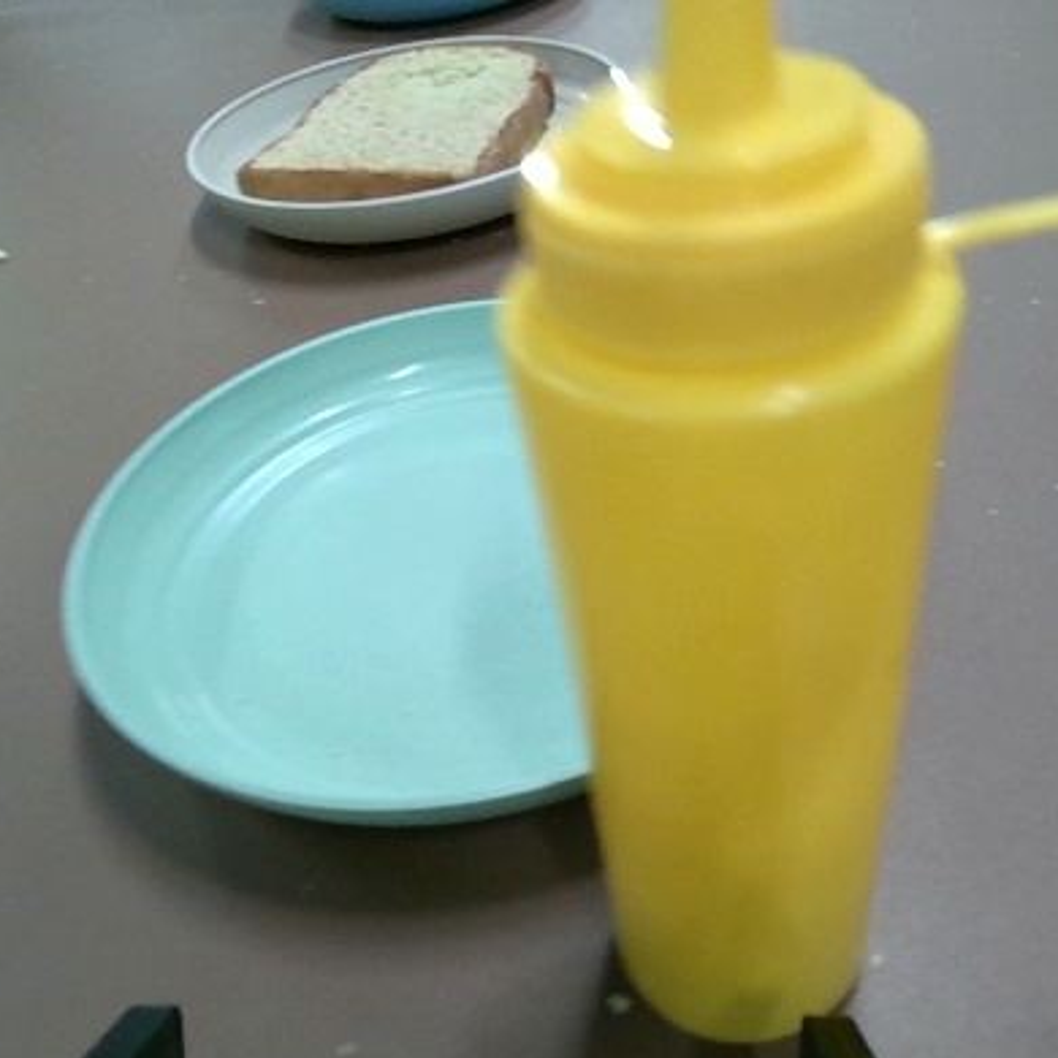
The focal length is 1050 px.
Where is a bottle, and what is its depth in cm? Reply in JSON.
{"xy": [731, 313], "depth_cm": 8.9}
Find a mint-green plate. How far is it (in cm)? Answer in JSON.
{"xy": [313, 611], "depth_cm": 27.4}
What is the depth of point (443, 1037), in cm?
19.7
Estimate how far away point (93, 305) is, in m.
0.431
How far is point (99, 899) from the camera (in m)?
0.227
